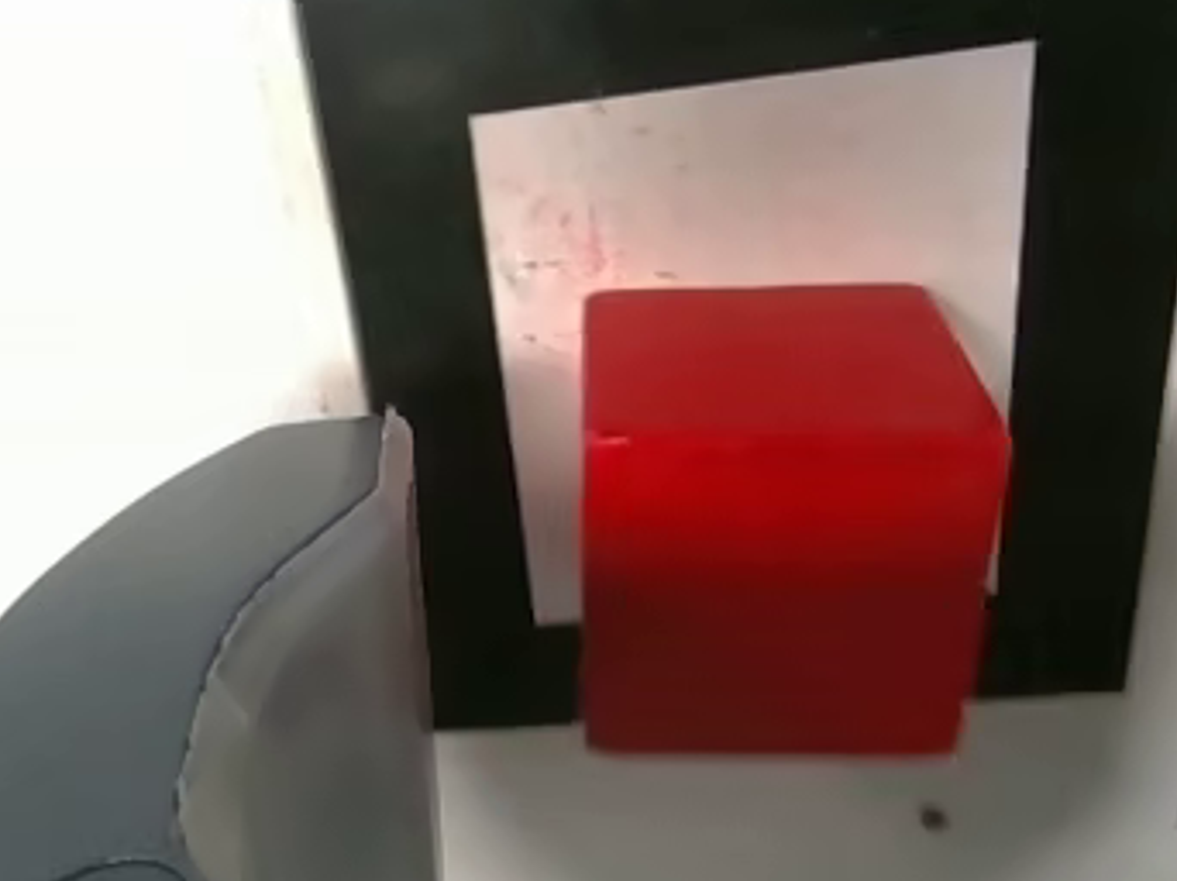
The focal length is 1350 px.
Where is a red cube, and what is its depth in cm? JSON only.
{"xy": [800, 449], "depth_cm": 12.8}
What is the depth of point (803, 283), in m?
0.160
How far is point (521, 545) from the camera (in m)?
0.183
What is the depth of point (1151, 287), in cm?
15.5
